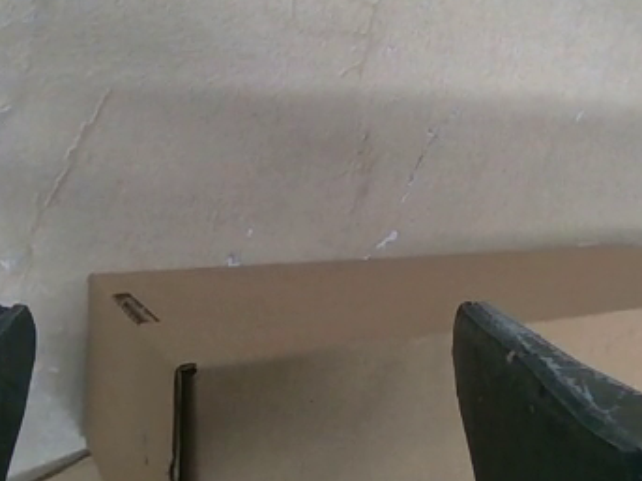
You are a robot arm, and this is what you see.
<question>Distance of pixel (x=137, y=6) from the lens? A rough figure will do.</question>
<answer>0.21 meters</answer>
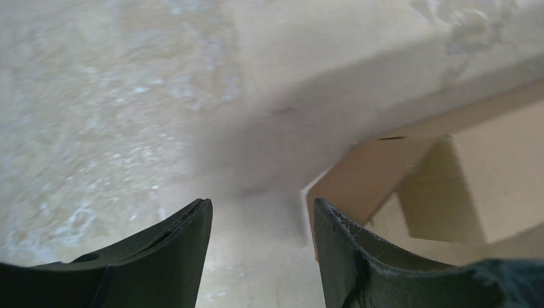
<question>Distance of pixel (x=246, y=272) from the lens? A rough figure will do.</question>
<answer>0.21 meters</answer>
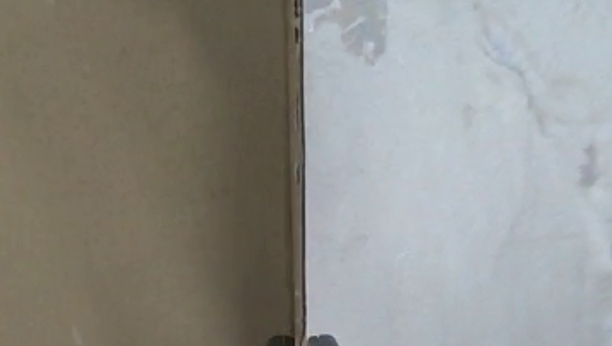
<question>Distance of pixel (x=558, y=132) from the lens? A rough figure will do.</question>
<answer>0.36 meters</answer>
